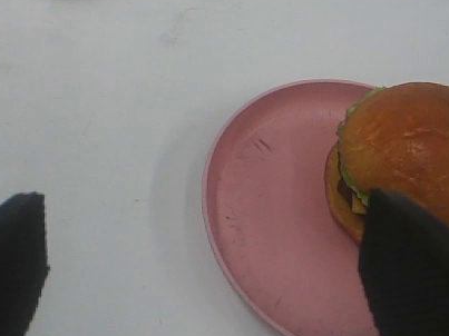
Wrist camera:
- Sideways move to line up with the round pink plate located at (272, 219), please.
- 52 mm to the right
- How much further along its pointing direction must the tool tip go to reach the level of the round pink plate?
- around 229 mm
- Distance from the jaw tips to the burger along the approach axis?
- around 183 mm
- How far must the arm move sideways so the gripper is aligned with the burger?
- 133 mm to the right
